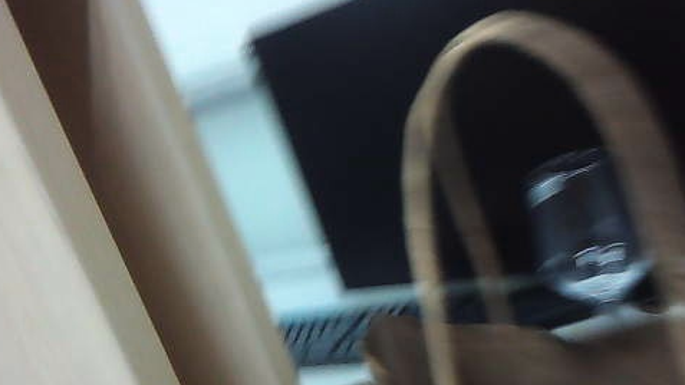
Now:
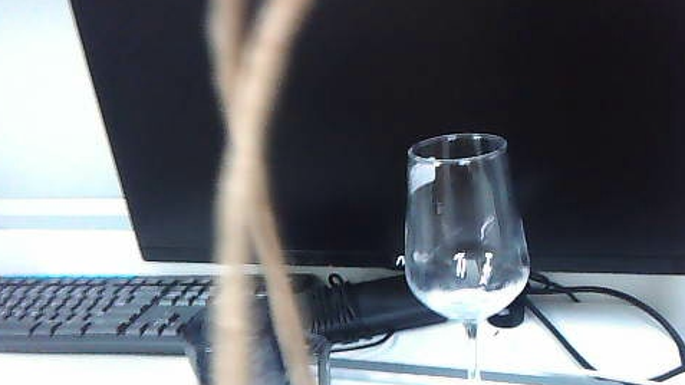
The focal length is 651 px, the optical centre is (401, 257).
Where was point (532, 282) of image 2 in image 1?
[671, 269]
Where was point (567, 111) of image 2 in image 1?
[670, 121]
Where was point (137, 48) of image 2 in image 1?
[329, 132]
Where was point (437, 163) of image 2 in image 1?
[559, 179]
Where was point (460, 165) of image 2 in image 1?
[577, 178]
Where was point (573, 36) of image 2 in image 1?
[664, 61]
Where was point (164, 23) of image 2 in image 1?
[347, 111]
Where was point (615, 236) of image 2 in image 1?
out of view
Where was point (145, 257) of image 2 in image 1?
[348, 289]
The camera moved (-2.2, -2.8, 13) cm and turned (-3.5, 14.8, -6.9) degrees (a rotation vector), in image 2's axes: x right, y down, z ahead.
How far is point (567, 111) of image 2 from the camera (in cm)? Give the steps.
Match in image 1: (670, 121)
Lens distortion: small
Corrected for the turn = (670, 121) rotated by (3.5, -14.8, 6.9) degrees = (506, 112)
Disparity in x = 506 - 567 = -61 px
Pixels from centre = 506 - 401 = 105 px
Depth = (focal length * move right - pixels from centre * move ahead) / disparity = (651 * (-2.2) - 105 * 13) / (-61) = (-1432.2 - 1365) / (-61) = -2797.2 / (-61) = 45.9 cm
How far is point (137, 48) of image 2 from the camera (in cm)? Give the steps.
Match in image 1: (329, 132)
Lens distortion: small
Corrected for the turn = (329, 132) rotated by (3.5, -14.8, 6.9) degrees = (167, 62)
Disparity in x = 167 - 137 = 30 px
Pixels from centre = 167 - 401 = -234 px
Depth = (focal length * move right - pixels from centre * move ahead) / disparity = (651 * (-2.2) - (-234) * 13) / 30 = (-1432.2 - (-3042)) / 30 = 1609.8 / 30 = 53.7 cm
